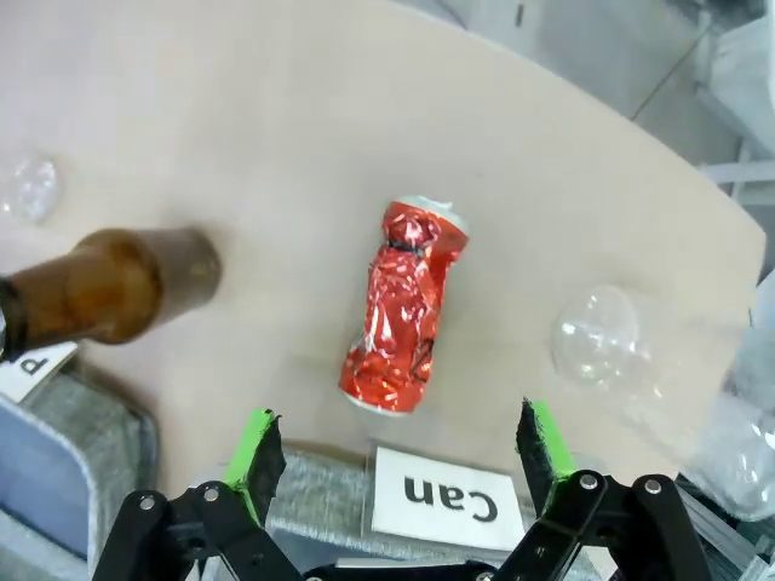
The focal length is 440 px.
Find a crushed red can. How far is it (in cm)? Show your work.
Location: (402, 308)
Edge pixels: (367, 294), (440, 314)
Apparent span = √((440 - 367)² + (314 - 294)²) = 76 px
True span ≈ 4.4 cm
Distance = focal length · true span / apparent span = 440 · 4.4 / 76 = 25.5 cm
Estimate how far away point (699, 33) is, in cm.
108.9
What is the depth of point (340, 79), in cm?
26.9
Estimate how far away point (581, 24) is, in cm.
106.2
